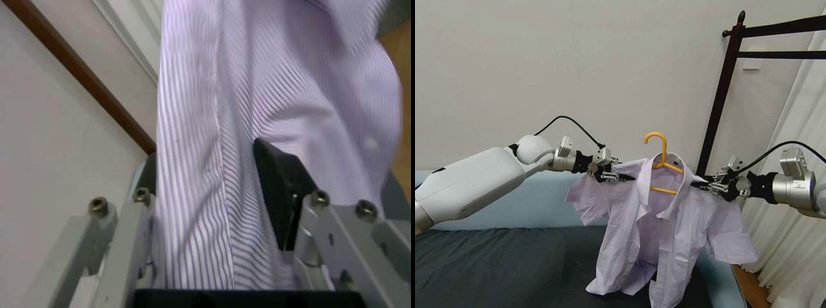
What depth would a depth sensor at the camera report for the spot at pixel (11, 157)? 18.0 inches or so.
Judge whether the spot at pixel (37, 75) lies more than 50 inches away from the camera. Reply YES or NO. NO
Which sits closer to the camera, the spot at pixel (41, 163) or the spot at pixel (101, 111), in this frame? It looks like the spot at pixel (41, 163) is nearer.
i need the depth for the spot at pixel (84, 157) Around 24.2 inches.
